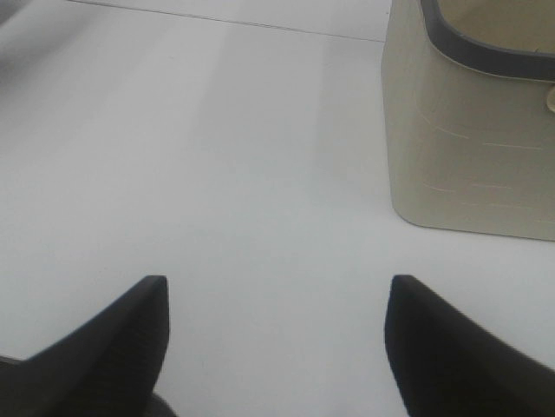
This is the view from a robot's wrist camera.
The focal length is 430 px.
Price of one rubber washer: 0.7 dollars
Query: How far is the desk at (217, 156) from me, looking through this camera? (in centimeters)
Result: 49.8
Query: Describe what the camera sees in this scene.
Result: A pale, smooth surface fills most of the view, with a beige-grey container with a dark rim at the upper right. Two dark gripper fingers reach in from the bottom edge. The rest of the surface is mostly empty.
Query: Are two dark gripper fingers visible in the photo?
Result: Yes, they are.
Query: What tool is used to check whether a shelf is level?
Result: A spirit level
Query: What is the depth value of the bin at (468, 148)? (in centimeters)
Result: 35.2
Query: Looking at this photo, is the surface at (289, 331) farther from the camera than the surface at (176, 78)? True or false?
Result: False
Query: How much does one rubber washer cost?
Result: 0.7 dollars
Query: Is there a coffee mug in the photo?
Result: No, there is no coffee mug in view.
